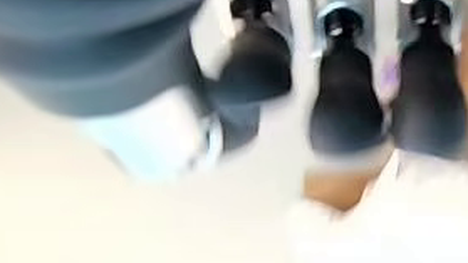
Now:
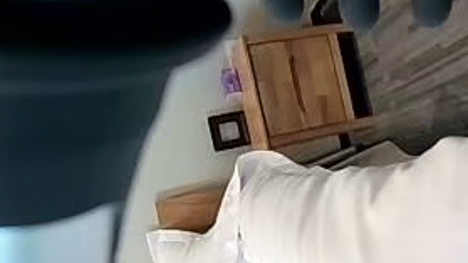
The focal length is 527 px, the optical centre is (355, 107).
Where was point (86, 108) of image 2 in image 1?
on the gripper
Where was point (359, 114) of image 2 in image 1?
out of view
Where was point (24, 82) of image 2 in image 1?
on the gripper
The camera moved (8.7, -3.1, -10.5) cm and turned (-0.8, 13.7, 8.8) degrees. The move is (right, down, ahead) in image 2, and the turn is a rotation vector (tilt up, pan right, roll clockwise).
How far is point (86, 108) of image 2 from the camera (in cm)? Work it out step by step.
In image 1: it moves with the camera, so can't triangulate
Depth by eye ≈ 7.3 cm
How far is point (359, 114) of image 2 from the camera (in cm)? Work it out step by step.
In image 1: out of view, so can't triangulate
Depth by eye ≈ 164.5 cm
